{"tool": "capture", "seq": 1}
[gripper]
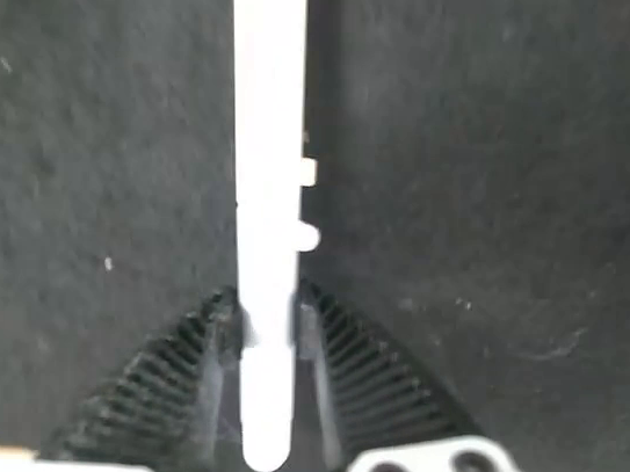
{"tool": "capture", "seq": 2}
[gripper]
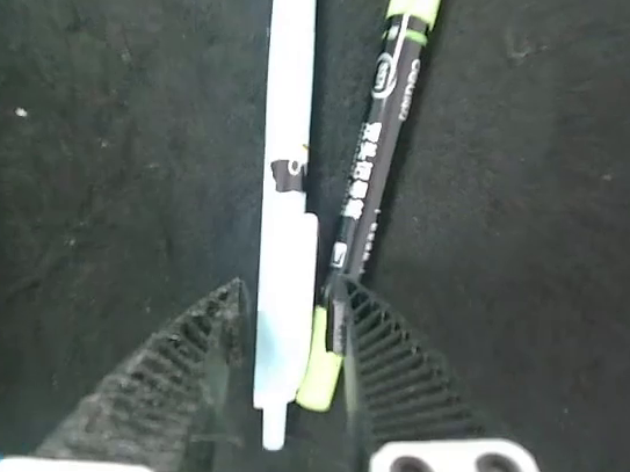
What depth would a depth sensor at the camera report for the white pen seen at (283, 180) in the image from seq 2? ~0.133 metres
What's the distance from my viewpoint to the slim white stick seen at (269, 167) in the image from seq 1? ~0.103 metres
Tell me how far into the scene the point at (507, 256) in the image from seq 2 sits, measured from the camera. ~0.144 metres
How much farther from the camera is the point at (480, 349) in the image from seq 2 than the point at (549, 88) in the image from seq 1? 0.036 metres
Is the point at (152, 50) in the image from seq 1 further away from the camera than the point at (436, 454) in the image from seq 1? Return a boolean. true
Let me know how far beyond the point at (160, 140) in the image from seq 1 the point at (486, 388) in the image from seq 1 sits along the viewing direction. ~0.030 metres
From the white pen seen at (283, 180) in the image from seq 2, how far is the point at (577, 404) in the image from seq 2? ~0.100 metres
